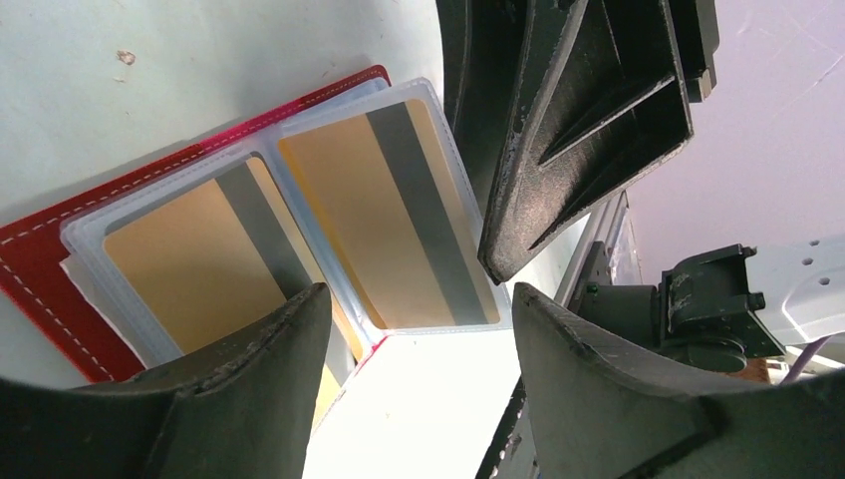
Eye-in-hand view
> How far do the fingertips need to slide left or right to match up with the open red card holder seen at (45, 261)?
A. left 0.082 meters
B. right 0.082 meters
A
